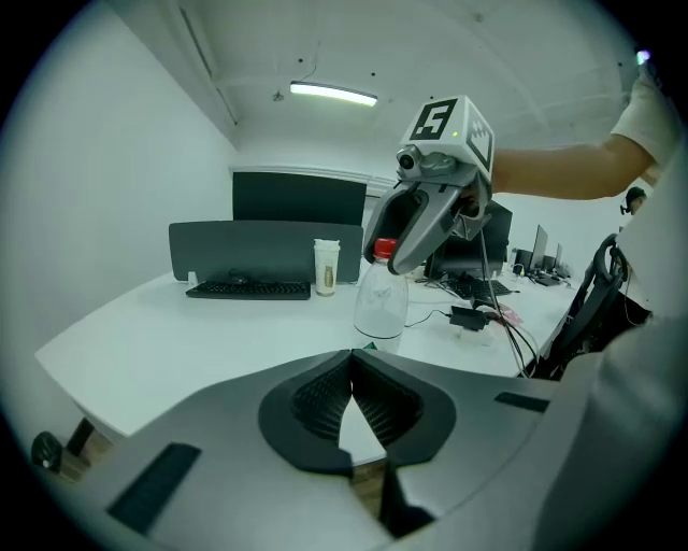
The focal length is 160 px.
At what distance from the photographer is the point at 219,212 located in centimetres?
211.6

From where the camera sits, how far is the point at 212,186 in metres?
1.807

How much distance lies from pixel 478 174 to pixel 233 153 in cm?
378.0

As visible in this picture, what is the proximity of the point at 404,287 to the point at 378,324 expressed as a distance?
48mm

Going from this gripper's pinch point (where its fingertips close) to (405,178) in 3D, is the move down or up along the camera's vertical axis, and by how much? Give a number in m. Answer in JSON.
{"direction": "up", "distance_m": 0.171}

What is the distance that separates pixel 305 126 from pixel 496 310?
3.909m

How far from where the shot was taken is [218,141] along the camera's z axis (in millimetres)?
1701

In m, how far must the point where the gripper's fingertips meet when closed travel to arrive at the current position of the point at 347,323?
0.322

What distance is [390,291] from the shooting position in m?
0.162

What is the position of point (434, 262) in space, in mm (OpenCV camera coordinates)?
(387, -43, 663)

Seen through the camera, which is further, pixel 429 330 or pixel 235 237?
pixel 235 237

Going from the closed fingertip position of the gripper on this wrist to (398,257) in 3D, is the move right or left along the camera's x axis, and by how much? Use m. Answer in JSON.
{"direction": "right", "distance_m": 0.037}

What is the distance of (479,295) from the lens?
57.2 centimetres

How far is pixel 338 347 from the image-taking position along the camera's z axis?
0.328 meters

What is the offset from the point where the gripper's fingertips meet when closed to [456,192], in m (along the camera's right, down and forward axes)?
(0.090, -0.125, 0.011)

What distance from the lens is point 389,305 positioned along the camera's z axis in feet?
0.531

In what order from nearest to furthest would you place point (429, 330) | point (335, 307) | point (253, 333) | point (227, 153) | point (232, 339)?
point (232, 339) → point (253, 333) → point (429, 330) → point (335, 307) → point (227, 153)

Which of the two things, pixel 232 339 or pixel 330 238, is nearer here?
pixel 232 339

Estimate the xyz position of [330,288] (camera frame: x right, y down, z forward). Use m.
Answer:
(-0.056, 0.059, 0.555)

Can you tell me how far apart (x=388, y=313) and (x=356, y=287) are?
51.1cm

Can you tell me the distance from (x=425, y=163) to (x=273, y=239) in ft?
1.835

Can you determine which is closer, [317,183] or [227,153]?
[317,183]

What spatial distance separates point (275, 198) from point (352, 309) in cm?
56.5

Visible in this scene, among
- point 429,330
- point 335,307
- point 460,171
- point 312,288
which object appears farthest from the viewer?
point 312,288

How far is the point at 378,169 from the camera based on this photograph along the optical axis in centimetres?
314.3

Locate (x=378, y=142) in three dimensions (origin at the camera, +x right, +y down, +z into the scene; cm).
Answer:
(69.9, -281.9, 296.2)

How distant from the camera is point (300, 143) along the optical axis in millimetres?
2637
